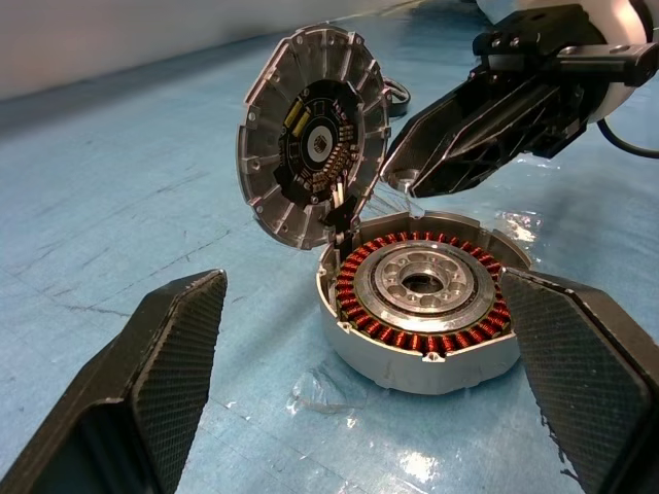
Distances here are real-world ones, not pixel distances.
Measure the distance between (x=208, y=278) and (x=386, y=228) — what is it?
13.2 centimetres

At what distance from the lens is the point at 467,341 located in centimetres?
15.3

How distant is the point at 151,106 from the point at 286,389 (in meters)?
0.44

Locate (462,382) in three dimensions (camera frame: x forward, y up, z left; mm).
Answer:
(152, -50, -51)

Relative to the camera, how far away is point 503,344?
145 mm

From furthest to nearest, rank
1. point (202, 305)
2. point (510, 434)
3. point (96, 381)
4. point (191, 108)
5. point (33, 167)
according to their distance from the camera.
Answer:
point (191, 108), point (33, 167), point (510, 434), point (202, 305), point (96, 381)

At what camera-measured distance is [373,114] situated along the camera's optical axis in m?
0.19

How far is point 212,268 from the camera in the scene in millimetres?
235

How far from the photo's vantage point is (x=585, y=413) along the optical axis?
72 mm

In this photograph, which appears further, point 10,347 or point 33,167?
point 33,167

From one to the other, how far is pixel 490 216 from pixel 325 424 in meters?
0.18

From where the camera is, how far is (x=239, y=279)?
22.7 cm

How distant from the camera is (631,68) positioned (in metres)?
0.13

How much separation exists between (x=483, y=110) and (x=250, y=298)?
14.3 cm

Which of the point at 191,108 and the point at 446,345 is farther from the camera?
the point at 191,108

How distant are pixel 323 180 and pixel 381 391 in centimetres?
9.7

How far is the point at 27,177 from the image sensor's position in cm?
34.9

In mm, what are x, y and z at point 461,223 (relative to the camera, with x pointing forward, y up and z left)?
(202, 13, -67)

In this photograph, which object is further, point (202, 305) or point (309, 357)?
point (309, 357)

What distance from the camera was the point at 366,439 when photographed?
15.2 centimetres

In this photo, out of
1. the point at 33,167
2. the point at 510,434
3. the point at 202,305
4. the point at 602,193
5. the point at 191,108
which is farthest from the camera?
the point at 191,108

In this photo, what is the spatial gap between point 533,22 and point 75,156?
39.1cm

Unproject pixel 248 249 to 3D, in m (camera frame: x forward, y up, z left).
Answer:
(0.249, 0.000, 0.050)
